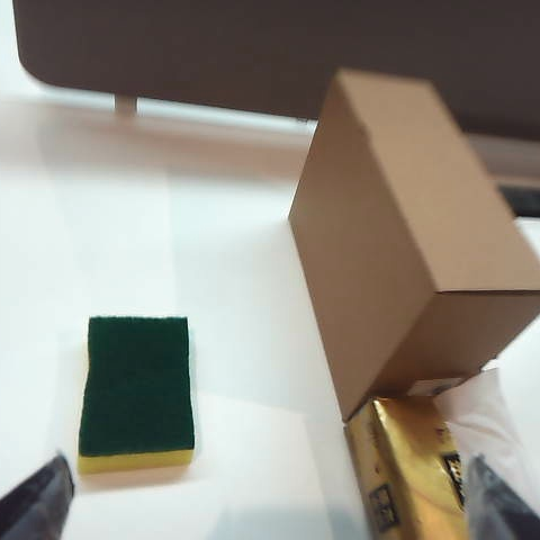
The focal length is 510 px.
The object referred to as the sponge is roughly 4.2 inches long.
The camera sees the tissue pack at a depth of 13.1 inches.
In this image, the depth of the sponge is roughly 13.6 inches.
